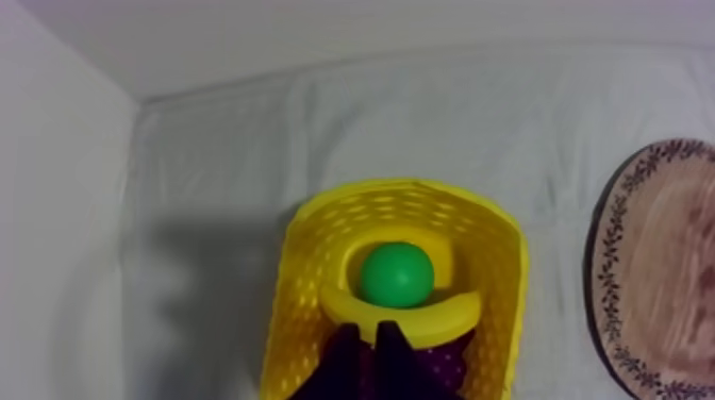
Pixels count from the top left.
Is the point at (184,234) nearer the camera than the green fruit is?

no

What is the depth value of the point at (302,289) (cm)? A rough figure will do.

33 cm

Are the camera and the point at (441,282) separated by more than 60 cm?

no

